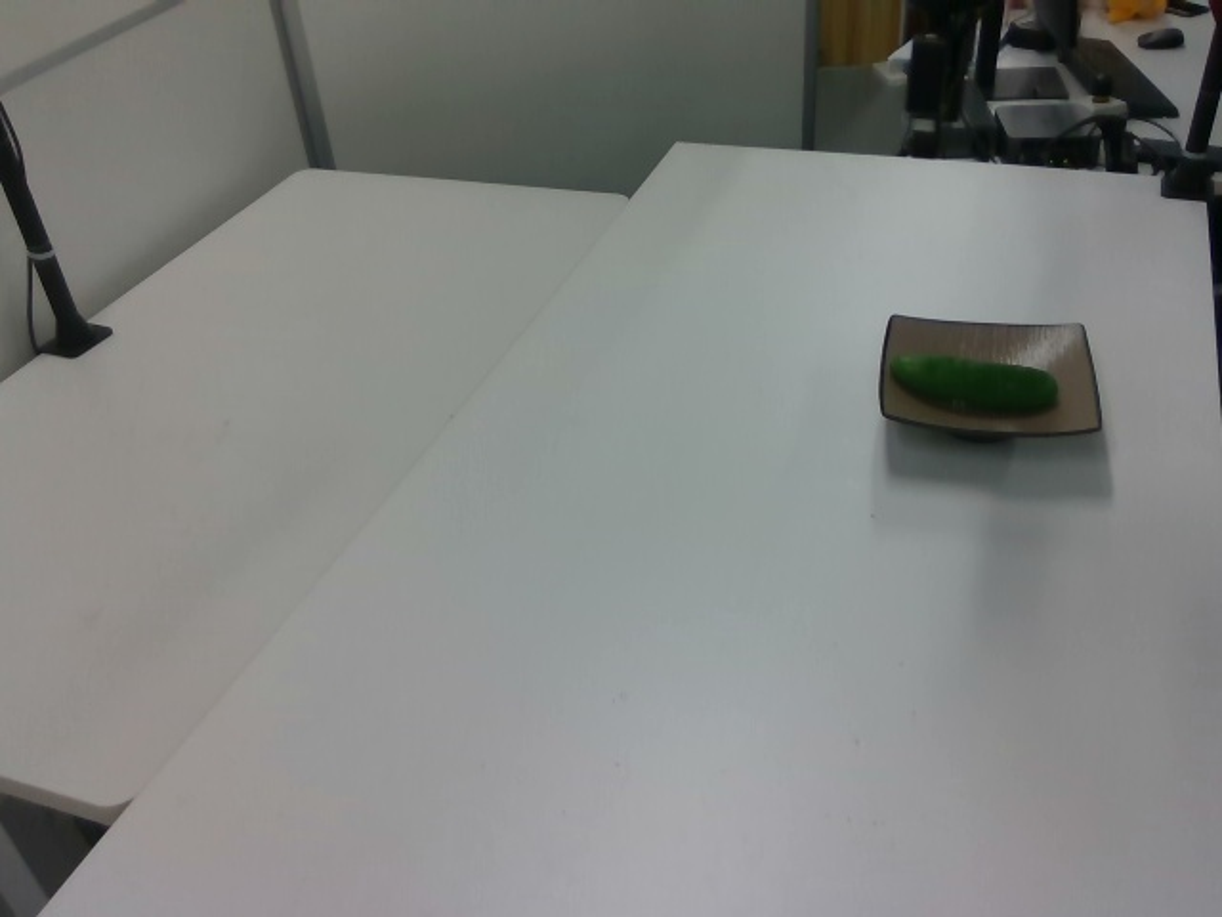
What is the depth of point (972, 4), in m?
0.91
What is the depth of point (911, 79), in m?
0.92
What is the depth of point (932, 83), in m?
0.91
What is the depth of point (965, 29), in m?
0.95
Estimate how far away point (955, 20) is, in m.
0.92
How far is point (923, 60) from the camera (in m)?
0.91
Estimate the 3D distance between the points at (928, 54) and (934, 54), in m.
0.004
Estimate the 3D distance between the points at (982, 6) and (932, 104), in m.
0.08
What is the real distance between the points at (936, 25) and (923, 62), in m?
0.04
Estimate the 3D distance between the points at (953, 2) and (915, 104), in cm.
7.9
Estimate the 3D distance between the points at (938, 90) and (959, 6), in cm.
6.6
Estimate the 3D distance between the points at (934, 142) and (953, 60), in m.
0.07
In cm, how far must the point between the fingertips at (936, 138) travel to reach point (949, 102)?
4.7
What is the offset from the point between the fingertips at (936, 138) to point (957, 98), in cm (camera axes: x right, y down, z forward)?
2.3, -4.0, 1.6
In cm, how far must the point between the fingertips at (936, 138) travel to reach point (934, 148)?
5.1
